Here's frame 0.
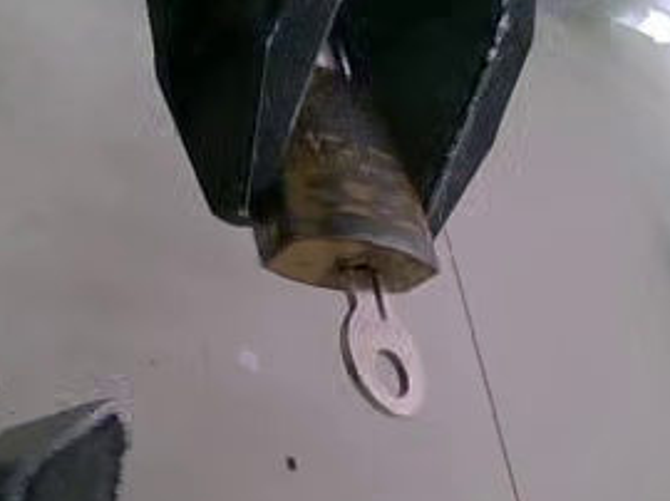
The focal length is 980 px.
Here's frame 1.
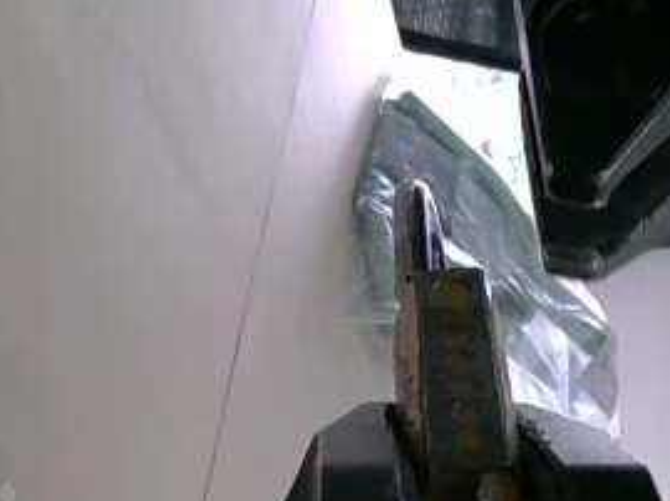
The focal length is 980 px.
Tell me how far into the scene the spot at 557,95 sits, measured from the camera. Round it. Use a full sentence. Measured from the camera, the spot at 557,95 is 10 cm away.
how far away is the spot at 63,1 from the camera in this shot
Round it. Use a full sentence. The range from the camera to the spot at 63,1 is 28 cm.
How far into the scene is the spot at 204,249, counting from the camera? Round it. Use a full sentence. The scene depth at the spot at 204,249 is 36 cm.
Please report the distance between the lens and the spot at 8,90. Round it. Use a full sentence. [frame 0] Seen from the camera, the spot at 8,90 lies at a depth of 22 cm.
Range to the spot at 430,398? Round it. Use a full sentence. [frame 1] The spot at 430,398 sits 9 cm from the camera.
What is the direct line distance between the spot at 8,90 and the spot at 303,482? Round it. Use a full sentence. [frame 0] distance from the spot at 8,90 to the spot at 303,482 is roughly 11 cm
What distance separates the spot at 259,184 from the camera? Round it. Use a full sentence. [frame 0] The depth of the spot at 259,184 is 10 cm.
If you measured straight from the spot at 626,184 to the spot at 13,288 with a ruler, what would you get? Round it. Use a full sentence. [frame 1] The segment joining the spot at 626,184 and the spot at 13,288 has a length of 18 cm.
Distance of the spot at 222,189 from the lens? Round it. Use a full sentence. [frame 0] The camera sees the spot at 222,189 at a depth of 10 cm.
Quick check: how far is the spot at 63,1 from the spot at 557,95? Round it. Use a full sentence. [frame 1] Taking depth into account, the spot at 63,1 and the spot at 557,95 are 21 cm apart.
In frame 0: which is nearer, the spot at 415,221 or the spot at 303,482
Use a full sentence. Between the spot at 415,221 and the spot at 303,482, the one closer to the camera is the spot at 415,221.
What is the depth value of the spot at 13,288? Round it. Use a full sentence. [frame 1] From where the picture was taken, the spot at 13,288 is about 24 cm away.
